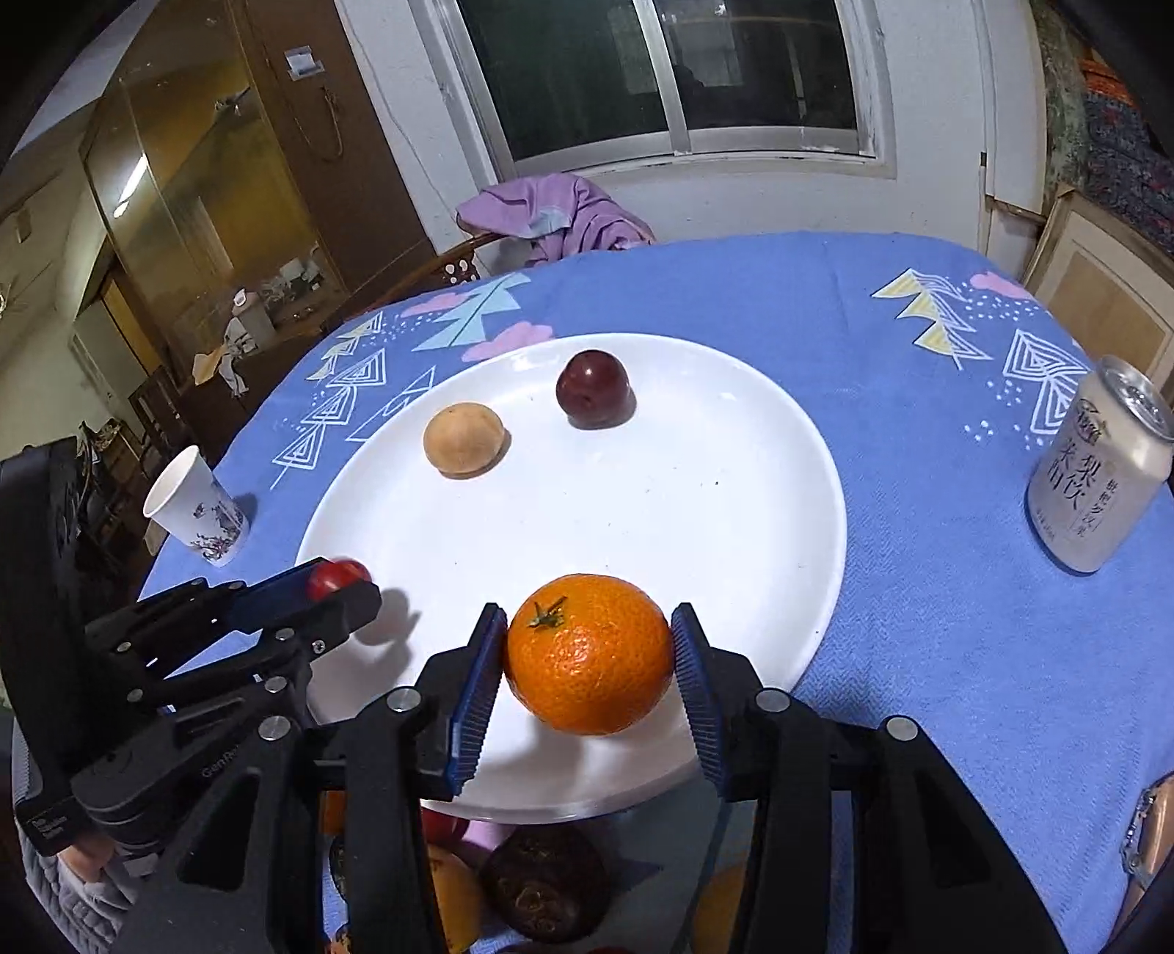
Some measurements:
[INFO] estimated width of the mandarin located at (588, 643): 4 centimeters
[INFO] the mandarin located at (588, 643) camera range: 10 centimeters
